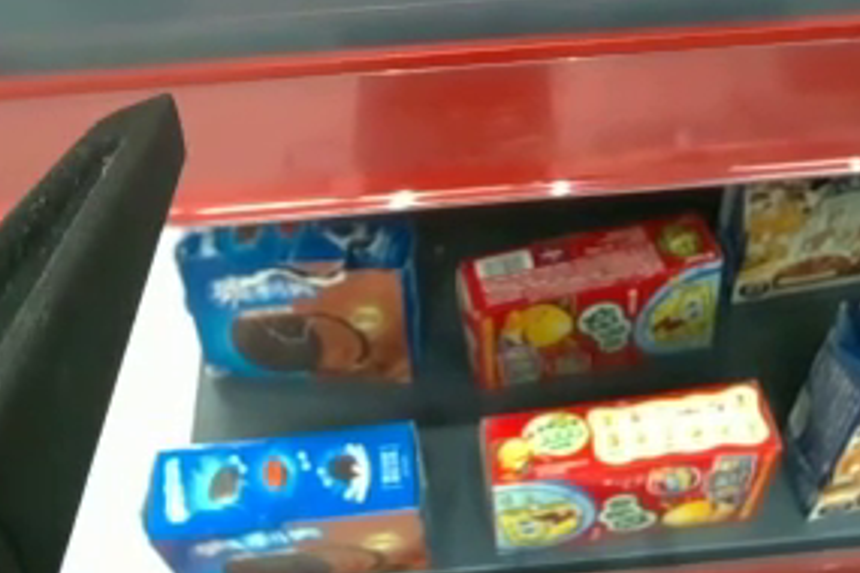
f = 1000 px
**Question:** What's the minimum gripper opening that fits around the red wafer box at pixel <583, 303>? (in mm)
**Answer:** Around 71mm, I'd say.

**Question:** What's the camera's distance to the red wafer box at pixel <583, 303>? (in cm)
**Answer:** 46.6cm from the camera.

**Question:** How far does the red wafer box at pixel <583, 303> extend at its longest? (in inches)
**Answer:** I'd guess 4.9in.

